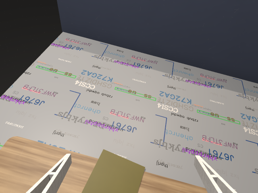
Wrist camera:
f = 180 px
The depth of the tile near (x=114, y=175) is 30.1 cm.
The estimated distance from the tile near (x=114, y=175) to the surface at (x=33, y=9) is 237.9 cm.
The straight-line distance between the surface at (x=181, y=151) and the surface at (x=94, y=13) is 42.6 cm.
Measured from the camera, the farther of the surface at (x=231, y=124) and the surface at (x=50, y=129) is the surface at (x=231, y=124).
Of the two, the surface at (x=94, y=13) and the surface at (x=181, y=151), the farther is the surface at (x=94, y=13).
The surface at (x=33, y=9) is at a depth of 206.1 cm.
